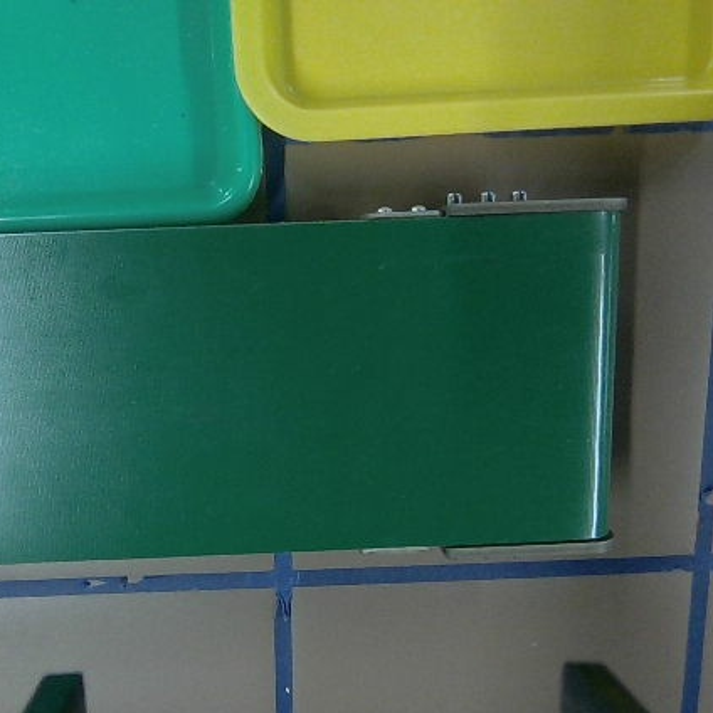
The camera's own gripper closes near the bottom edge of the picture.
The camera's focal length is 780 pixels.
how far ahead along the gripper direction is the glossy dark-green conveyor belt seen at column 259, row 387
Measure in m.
The approach-axis offset between the TCP and the glossy dark-green conveyor belt seen at column 259, row 387 is 0.194 metres.
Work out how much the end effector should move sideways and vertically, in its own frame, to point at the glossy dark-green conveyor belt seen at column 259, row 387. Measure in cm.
Aligning the claw with the glossy dark-green conveyor belt seen at column 259, row 387 in the gripper's own frame takes 1.3 centimetres left and 4.4 centimetres up.
